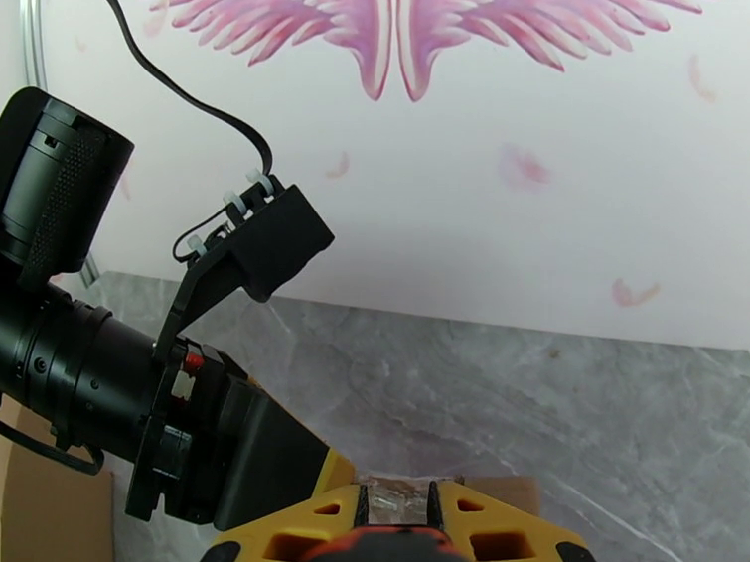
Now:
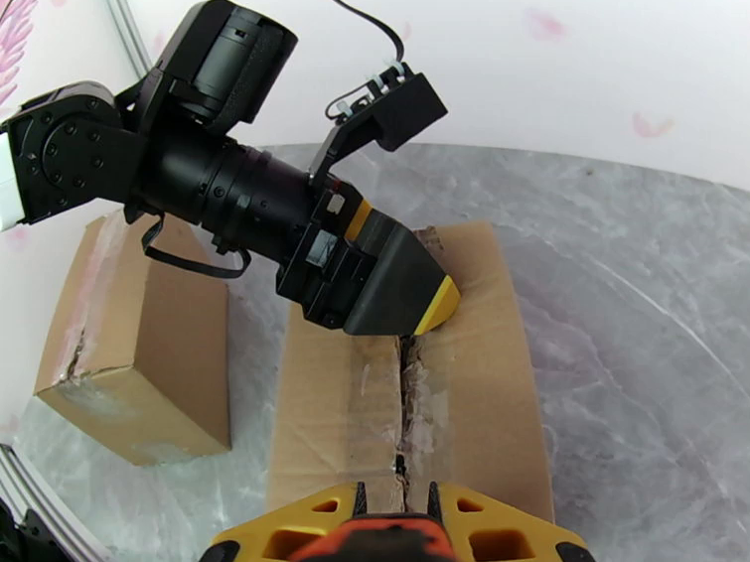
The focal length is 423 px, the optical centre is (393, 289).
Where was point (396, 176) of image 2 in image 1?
[316, 354]
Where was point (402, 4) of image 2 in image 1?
[342, 126]
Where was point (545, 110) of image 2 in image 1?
[508, 277]
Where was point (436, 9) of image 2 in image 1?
[385, 137]
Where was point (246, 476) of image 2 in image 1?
out of view
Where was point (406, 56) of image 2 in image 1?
[340, 197]
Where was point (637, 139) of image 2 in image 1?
[614, 309]
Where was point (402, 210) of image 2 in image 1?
[320, 409]
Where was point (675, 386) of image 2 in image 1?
out of view
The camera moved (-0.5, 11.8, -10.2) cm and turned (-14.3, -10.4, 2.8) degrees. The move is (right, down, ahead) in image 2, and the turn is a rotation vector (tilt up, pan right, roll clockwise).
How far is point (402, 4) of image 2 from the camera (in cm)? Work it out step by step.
Same point in image 1: (342, 126)
Lens distortion: too large to triangulate
Depth by eye ≈ 46.4 cm
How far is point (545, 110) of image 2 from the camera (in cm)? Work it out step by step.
Same point in image 1: (508, 277)
Lens distortion: too large to triangulate
Depth by eye ≈ 52.4 cm
